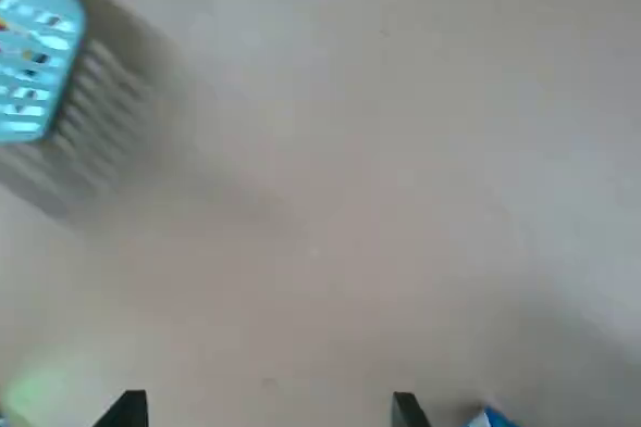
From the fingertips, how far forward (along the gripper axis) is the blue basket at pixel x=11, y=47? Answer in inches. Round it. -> Around 9 in
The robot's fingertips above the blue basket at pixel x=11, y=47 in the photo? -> No
